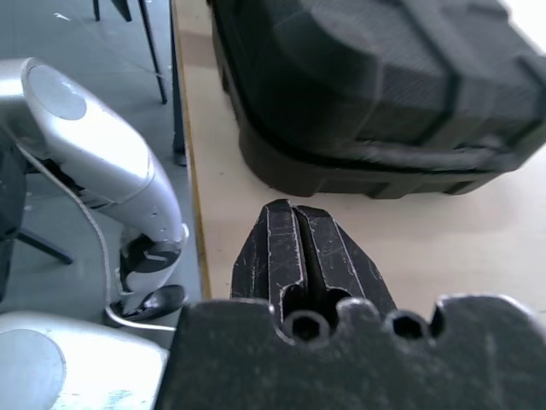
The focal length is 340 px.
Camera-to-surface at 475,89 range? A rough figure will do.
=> About 13cm
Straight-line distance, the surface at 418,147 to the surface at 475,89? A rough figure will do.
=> About 3cm
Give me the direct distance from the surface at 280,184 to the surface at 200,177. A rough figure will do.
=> About 4cm
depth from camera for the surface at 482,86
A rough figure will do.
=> About 13cm
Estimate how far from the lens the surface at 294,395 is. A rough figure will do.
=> About 4cm
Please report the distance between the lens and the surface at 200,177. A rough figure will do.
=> About 16cm
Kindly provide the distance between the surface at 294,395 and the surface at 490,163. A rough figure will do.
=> About 17cm
